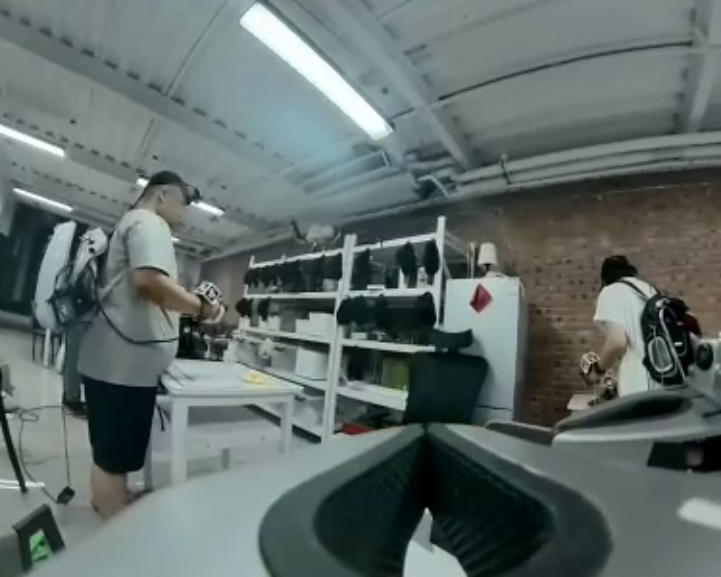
What's the distance from my viewpoint to the spot at pixel (x=525, y=385)? I need it in m. A rough figure will do. Just the number.
2.0

Ranking the spot at pixel (x=608, y=58) and the spot at pixel (x=502, y=77) by distance from the camera, which comes out farther?
spot at pixel (x=502, y=77)

Along the viewing direction, how far away is the spot at pixel (x=468, y=412)? I need it in m. A rough figure will do. Just the number.
1.6

Guess how far the spot at pixel (x=545, y=56) is from the lens. I need it in m. A rough figure will do. Just the number.
1.4

Depth to the spot at pixel (x=472, y=174), please. I need it in m. A rough figure will do. Just the number.
2.3

Let me know the depth of the spot at pixel (x=185, y=122). I need it in m. A rough figure will do. Just the number.
2.4

